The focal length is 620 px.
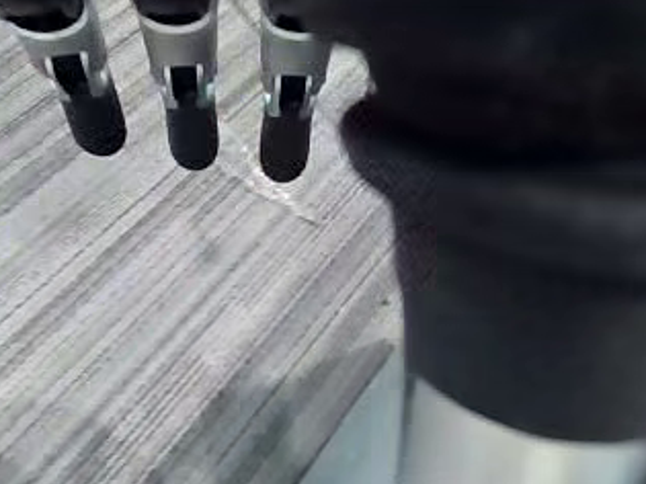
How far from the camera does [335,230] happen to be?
762 mm

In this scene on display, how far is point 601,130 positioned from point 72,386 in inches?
23.11

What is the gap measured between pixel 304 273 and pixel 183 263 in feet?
0.49

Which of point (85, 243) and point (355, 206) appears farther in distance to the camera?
point (355, 206)

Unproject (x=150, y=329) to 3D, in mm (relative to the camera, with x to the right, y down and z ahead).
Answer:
(-175, 89, 608)

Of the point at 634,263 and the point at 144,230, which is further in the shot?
the point at 144,230

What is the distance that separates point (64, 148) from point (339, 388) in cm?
39.8

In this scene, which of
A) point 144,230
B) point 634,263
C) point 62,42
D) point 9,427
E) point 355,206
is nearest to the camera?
point 634,263

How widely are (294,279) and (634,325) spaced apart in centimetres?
66.5

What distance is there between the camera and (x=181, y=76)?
16.6 cm

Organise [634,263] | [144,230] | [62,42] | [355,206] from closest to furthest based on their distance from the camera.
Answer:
[634,263], [62,42], [144,230], [355,206]

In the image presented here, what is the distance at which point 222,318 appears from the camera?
65.1 cm

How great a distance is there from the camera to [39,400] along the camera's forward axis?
537mm

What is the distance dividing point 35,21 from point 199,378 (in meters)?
0.54

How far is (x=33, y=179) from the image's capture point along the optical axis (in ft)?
1.93

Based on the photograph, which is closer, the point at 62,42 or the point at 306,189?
the point at 62,42

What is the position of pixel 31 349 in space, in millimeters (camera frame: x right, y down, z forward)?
(-272, 100, 546)

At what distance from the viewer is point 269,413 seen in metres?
0.65

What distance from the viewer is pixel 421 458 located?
68 millimetres

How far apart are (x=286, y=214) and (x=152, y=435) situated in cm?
29.4

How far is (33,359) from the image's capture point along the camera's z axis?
1.783 ft

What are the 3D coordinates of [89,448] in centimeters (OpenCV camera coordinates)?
(-21.8, 19.2, 54.7)

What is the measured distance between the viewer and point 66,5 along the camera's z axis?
100mm
